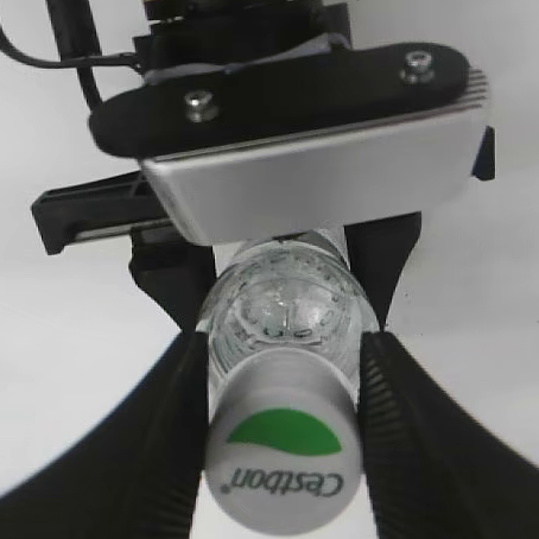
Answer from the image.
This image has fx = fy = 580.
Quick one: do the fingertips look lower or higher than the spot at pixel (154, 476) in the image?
Higher

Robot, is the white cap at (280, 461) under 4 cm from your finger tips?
Yep

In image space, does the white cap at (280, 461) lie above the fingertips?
Nope

